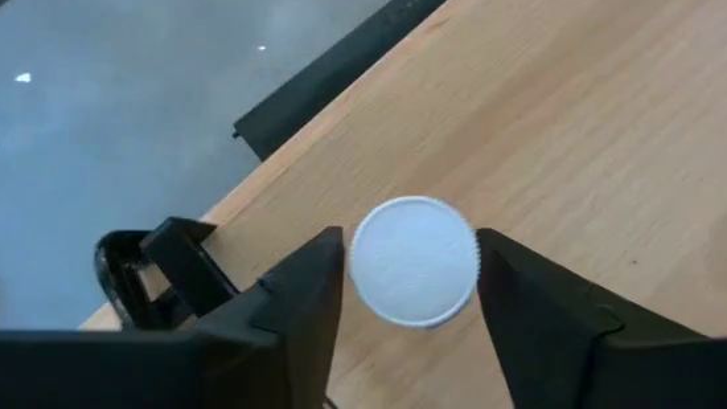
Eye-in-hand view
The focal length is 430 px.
[request] Would you mind estimating how wide the white cap near column 415, row 261 is?
1: 2.5cm 2: 1.5cm
[reply] 1: 2.5cm
